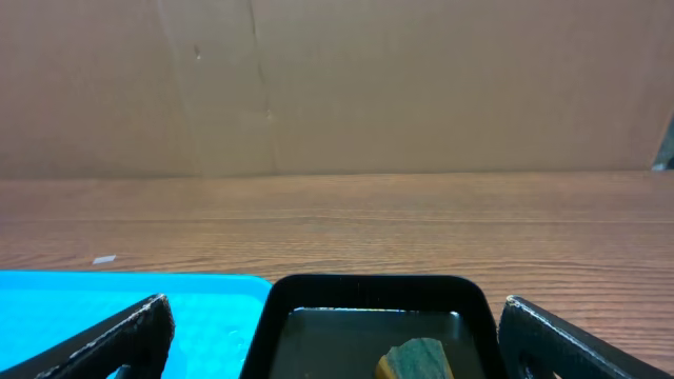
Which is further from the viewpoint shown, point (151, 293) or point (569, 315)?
point (151, 293)

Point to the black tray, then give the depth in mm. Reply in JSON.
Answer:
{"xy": [337, 353], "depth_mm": 293}

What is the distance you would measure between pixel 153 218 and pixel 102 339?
0.524 meters

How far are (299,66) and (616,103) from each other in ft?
1.702

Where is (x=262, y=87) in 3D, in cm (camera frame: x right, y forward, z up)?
(-12.1, 58.1, 17.1)

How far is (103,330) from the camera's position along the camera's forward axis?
7.1 centimetres

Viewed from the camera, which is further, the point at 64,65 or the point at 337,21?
the point at 64,65

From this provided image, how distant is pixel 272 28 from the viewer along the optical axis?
53.7cm

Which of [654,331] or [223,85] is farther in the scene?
[223,85]

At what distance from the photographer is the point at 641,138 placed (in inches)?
22.43

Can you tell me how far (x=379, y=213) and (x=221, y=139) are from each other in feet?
1.081

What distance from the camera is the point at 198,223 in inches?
20.06

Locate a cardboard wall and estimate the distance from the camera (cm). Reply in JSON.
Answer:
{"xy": [337, 85], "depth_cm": 57.1}

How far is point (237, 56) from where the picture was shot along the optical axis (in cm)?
56.0

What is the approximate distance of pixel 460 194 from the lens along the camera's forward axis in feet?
1.789

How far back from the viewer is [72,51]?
1.892 ft

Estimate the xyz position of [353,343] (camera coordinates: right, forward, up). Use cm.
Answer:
(1.7, 30.0, -13.7)

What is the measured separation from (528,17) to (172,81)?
57.9 centimetres

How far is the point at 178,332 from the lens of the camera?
0.323 meters
